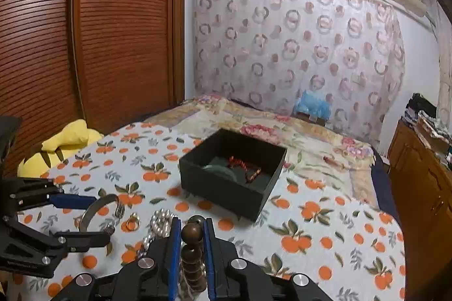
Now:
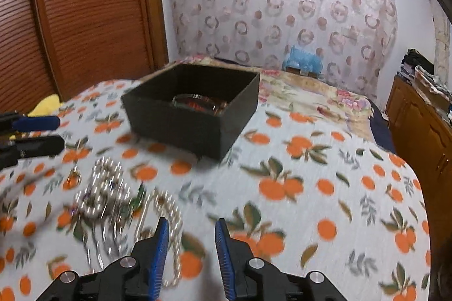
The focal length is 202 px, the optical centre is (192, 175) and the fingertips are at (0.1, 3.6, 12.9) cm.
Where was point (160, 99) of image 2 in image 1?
[206, 163]
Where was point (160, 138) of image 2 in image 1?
[208, 197]
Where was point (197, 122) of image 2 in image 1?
[244, 194]
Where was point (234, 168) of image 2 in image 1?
[264, 227]
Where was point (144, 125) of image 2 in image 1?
[196, 187]
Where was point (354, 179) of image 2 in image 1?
[348, 236]
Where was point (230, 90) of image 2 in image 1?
[263, 160]
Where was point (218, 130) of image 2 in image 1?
[259, 202]
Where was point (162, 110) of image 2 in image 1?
[217, 180]
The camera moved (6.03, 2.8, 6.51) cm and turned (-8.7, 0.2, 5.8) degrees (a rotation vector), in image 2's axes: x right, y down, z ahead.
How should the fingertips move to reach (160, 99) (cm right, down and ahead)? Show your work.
Same point in image 1: (206, 163)
Lens distortion: small
With the camera's turn undone = (206, 163) rotated by (8.7, -0.2, -5.8) degrees = (203, 130)
Parallax in x = 203 - 160 = 43 px
Pixels from centre = 203 - 192 = 11 px
Depth = (focal length * move right - pixels from centre * move ahead) / parallax = (202 * 6.03 - 11 * 6.51) / 43 = (1218.06 - 71.61) / 43 = 1146.45 / 43 = 26.7 cm
Right of the camera ~ -4.5 cm
Down from the camera ~ -10.7 cm
Offset = (right, down, depth) - fingertips = (-4.5, -10.7, 26.7) - (0.1, 3.6, 12.9) = (-4.6, -14.3, 13.8) cm
Would the fingertips close on that exact spot? no
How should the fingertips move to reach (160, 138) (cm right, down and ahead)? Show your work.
Same point in image 1: (208, 197)
Lens distortion: small
With the camera's turn undone = (208, 197) rotated by (8.7, -0.2, -5.8) degrees = (208, 165)
Parallax in x = 208 - 160 = 48 px
Pixels from centre = 208 - 192 = 16 px
Depth = (focal length * move right - pixels from centre * move ahead) / parallax = (202 * 6.03 - 16 * 6.51) / 48 = (1218.06 - 104.16) / 48 = 1113.9 / 48 = 23.2 cm
Right of the camera = (x - centre x) * depth / focal length = (160 - 192) * 23.2 / 202 = -3.7 cm
Down from the camera = (y - centre y) * depth / focal length = (138 - 175) * 23.2 / 202 = -4.2 cm
Offset = (right, down, depth) - fingertips = (-3.7, -4.2, 23.2) - (0.1, 3.6, 12.9) = (-3.8, -7.8, 10.3) cm
Would the fingertips close on that exact spot? no
